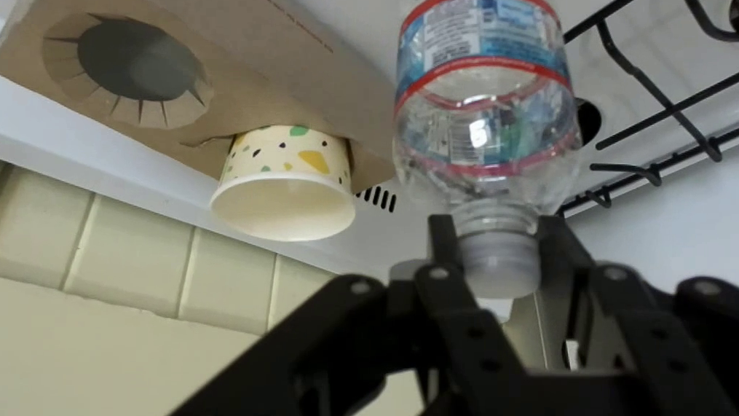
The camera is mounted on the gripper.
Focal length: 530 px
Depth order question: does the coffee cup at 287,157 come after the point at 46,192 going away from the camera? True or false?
False
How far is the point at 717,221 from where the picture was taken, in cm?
Looks like 53.7 cm.
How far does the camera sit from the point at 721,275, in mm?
Close to 526 mm.
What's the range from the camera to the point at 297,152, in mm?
It's roughly 313 mm from the lens.
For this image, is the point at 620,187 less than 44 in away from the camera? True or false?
True
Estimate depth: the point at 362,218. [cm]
Depth: 53.2 cm.
